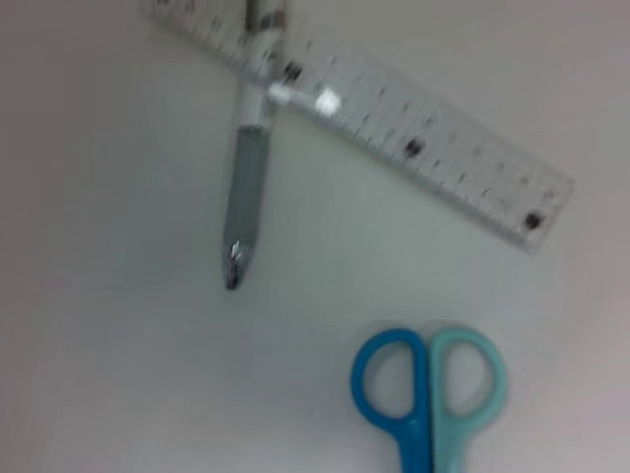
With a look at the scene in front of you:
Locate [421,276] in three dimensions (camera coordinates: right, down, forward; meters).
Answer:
(0.035, 0.014, 0.210)

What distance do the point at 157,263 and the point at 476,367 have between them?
118mm

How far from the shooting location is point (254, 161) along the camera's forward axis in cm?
20.5

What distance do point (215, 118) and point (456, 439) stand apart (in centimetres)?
13.9

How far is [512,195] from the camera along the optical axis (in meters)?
0.21

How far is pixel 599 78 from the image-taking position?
0.21 meters

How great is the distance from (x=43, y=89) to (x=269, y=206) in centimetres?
9.0

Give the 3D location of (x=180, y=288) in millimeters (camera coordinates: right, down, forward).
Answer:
(-50, 18, 211)

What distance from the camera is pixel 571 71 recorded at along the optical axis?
0.21 meters

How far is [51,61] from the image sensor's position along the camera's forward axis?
214 millimetres

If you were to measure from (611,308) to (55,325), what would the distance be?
19.4cm

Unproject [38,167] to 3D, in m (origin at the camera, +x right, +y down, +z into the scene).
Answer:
(-0.100, -0.025, 0.213)

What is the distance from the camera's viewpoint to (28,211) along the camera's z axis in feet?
0.70

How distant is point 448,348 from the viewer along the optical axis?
20.9 cm

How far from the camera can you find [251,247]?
20.9 cm

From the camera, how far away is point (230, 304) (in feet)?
0.69

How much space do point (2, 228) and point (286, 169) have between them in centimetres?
10.2

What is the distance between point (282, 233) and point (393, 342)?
0.06 m
